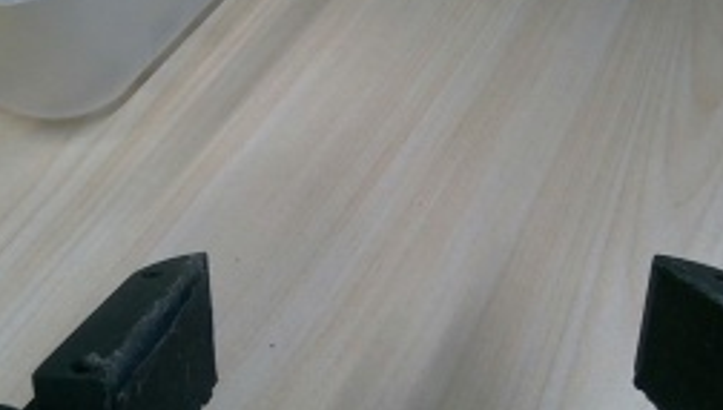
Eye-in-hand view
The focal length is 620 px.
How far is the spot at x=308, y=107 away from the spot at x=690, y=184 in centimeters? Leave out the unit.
11.9
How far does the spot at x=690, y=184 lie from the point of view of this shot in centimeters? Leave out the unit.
18.8
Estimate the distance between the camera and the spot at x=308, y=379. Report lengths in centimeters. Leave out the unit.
14.8
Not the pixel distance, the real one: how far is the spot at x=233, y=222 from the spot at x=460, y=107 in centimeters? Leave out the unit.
8.0
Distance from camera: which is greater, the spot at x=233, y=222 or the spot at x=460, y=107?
spot at x=460, y=107
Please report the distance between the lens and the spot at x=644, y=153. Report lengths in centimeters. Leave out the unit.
19.4
